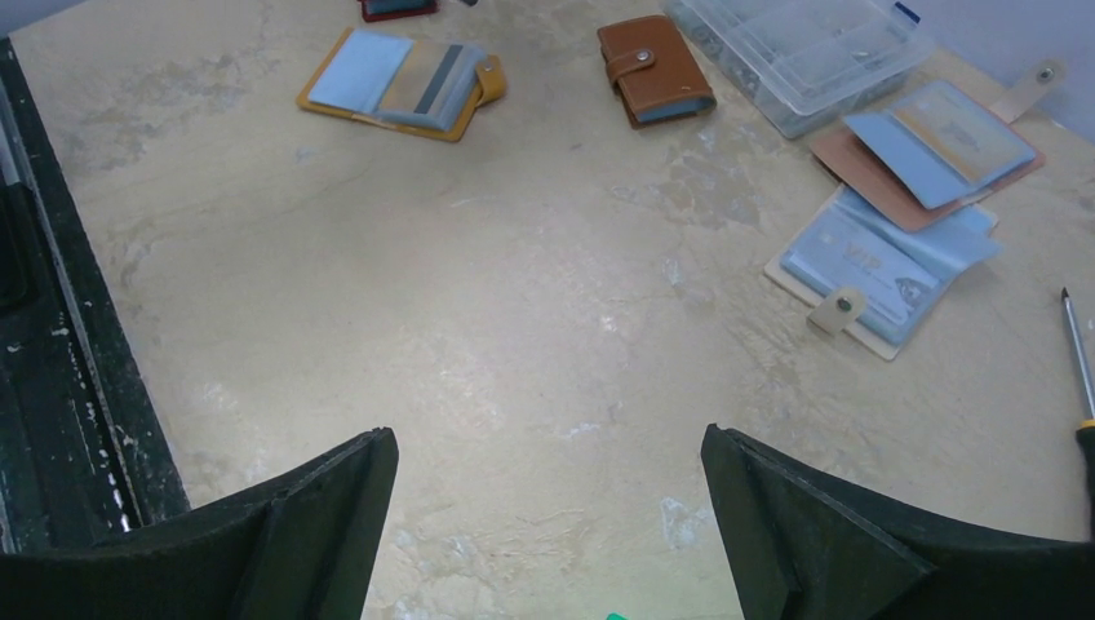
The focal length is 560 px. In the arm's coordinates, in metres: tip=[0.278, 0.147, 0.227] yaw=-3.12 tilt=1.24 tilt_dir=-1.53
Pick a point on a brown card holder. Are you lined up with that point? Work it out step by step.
Brown card holder: pixel (655, 76)
Where the gripper would land, going straight down: (567, 549)
Error right in the picture ≈ 0.081 m
Error up in the picture ≈ 0.358 m
Picture right, in the arm's axes = (cos(yaw), sin(yaw)) = (cos(-3.12), sin(-3.12)) = (-1.000, -0.022)
Picture up, in the arm's axes = (-sin(yaw), cos(yaw)) = (0.022, -1.000)
Move = error right × picture right + error up × picture up = 0.081 × (-1.000, -0.022) + 0.358 × (0.022, -1.000) = (-0.073, -0.360) m
Goal = tip + move = (0.278, 0.147) + (-0.073, -0.360) = (0.205, -0.213) m
Length of the move = √((-0.073)² + (-0.360)²) = 0.367 m
Lined up (within 0.02 m)? 0.367 ≥ 0.02, so no
